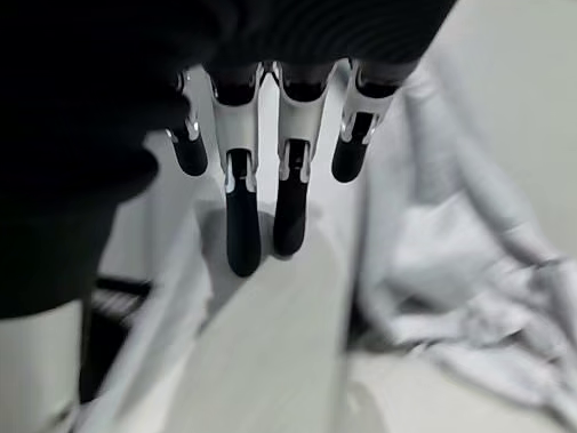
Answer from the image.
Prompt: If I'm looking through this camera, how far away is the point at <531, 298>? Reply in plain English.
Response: Maybe 0.333m.

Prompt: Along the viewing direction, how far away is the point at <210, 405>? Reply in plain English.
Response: That's 0.180m.

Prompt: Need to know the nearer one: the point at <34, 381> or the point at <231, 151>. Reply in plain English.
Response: That's the point at <34, 381>.

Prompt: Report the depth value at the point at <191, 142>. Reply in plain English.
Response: It's about 0.151m away.

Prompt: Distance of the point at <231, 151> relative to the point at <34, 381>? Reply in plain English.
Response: Close to 0.117m.

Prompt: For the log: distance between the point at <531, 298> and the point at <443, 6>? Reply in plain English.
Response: ~0.335m

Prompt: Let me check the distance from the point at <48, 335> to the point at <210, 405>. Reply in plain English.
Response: About 0.147m apart.

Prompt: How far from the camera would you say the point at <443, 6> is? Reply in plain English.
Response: The depth is 0.075m.

